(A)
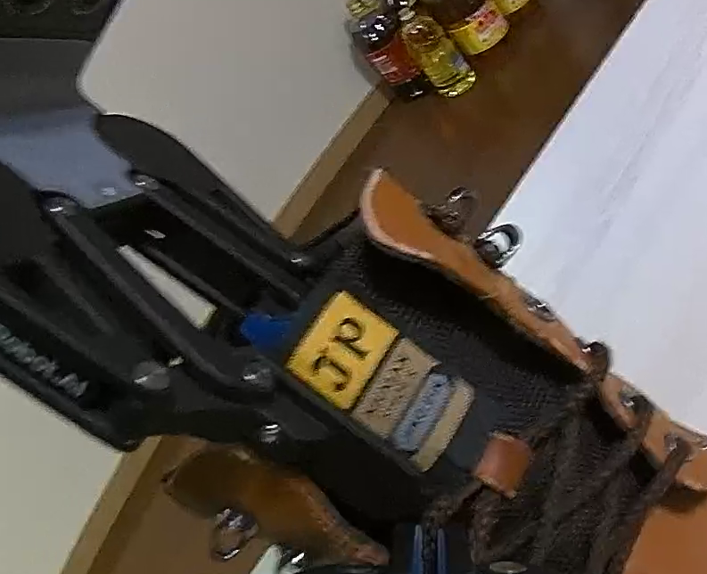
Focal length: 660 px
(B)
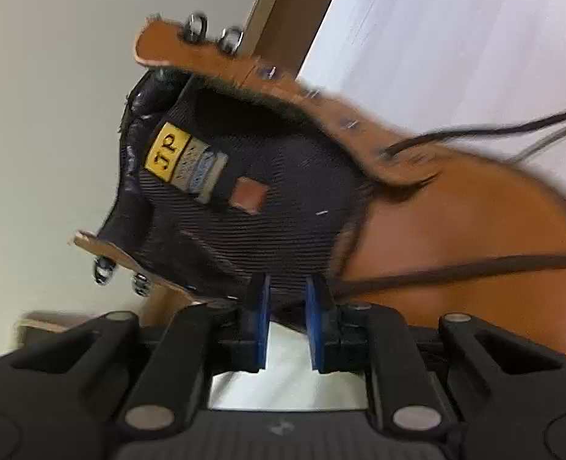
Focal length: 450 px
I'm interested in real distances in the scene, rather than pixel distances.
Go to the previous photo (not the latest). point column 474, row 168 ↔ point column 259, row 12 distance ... 0.77 meters
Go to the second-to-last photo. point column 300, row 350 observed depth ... 0.16 meters
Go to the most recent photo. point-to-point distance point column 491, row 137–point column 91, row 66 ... 1.65 meters
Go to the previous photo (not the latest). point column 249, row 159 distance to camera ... 1.86 meters
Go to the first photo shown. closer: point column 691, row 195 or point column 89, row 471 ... point column 691, row 195
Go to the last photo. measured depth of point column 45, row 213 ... 1.72 meters
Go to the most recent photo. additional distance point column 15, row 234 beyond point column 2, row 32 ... 0.40 meters
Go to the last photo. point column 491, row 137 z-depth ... 0.25 meters
